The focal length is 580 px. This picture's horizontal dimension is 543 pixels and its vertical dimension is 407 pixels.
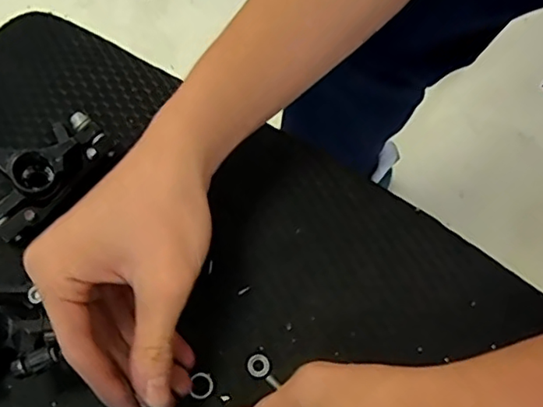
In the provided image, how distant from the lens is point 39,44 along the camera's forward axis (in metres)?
0.395

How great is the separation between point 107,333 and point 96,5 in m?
0.867

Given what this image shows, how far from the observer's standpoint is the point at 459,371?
0.238 metres

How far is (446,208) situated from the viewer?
0.879 meters

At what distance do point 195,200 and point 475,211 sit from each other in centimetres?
69.9

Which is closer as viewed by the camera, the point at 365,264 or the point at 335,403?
the point at 335,403

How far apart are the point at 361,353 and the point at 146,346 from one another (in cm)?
12.3

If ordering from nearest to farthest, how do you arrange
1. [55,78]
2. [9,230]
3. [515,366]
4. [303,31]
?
[515,366]
[303,31]
[9,230]
[55,78]

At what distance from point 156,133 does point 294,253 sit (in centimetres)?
11.6

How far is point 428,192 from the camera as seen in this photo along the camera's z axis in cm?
88.3

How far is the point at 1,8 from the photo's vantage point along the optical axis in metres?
0.994

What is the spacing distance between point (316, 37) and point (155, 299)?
0.504 ft

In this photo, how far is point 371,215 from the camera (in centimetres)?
35.5

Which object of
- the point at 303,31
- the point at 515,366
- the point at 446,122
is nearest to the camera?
the point at 515,366

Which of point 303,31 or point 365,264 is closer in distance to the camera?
point 303,31

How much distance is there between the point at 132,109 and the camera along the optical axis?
374 mm

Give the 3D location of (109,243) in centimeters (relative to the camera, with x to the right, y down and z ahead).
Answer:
(-7.2, 1.8, 25.4)

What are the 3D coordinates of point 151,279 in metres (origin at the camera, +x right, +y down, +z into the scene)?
(-0.054, 0.034, 0.257)

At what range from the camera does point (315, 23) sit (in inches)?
11.71

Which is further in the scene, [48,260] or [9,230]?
[9,230]

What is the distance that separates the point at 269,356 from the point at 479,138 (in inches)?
27.92

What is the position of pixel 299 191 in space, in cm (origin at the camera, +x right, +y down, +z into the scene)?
(1.6, -0.7, 35.4)

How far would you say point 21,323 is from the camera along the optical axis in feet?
0.987
